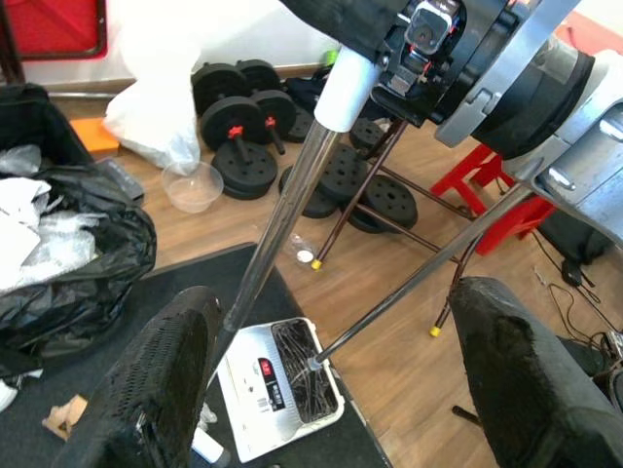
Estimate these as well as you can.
Seen from the camera, the surface at (68, 399) lies at a depth of 26.9 inches.
From the viewpoint of this photo, the surface at (194, 142) is 40.9 inches away.
Checking the surface at (443, 202) against the surface at (474, 81), the farther from the camera turns out to be the surface at (443, 202).
The camera is separated from the surface at (15, 194) by 26.0 inches.
The camera sees the surface at (541, 420) at a depth of 2.5 inches.
The camera's distance to the surface at (546, 410) comes out to 2.5 inches.
The surface at (541, 420) lies at a distance from the surface at (474, 81) of about 4.4 inches.
